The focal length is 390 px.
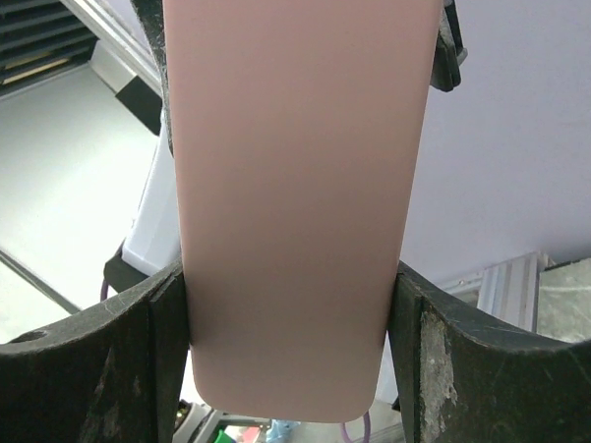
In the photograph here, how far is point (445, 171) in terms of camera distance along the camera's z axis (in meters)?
0.563

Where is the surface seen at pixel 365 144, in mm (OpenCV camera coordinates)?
(19, -21, 103)

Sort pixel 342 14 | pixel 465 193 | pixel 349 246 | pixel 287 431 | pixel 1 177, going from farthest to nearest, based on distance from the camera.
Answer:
pixel 1 177 > pixel 287 431 > pixel 465 193 > pixel 349 246 > pixel 342 14

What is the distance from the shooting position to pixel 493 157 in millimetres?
515

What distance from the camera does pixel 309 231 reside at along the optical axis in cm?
11.4

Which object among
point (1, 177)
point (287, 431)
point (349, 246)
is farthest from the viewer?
point (1, 177)

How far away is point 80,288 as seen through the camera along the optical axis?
7.437 feet

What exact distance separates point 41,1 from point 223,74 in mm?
2931

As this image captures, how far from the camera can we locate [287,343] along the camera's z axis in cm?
13.0

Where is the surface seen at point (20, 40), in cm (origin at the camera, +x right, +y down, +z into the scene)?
(-168.2, -110.7, 239.2)

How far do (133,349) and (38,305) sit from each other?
2.518 meters

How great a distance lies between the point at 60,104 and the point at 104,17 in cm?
245.6

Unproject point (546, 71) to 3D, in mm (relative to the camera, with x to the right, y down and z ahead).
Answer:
(283, -170, 420)

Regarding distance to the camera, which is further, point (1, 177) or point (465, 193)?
point (1, 177)

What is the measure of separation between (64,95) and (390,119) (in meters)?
3.220

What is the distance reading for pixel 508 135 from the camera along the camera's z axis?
0.486 m

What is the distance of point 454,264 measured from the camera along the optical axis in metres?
0.676

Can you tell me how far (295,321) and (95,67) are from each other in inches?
136.20

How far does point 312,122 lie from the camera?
102mm

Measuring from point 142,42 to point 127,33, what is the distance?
0.026m

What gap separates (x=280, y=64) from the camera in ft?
0.322

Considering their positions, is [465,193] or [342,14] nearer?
[342,14]

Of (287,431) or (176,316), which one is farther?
(287,431)
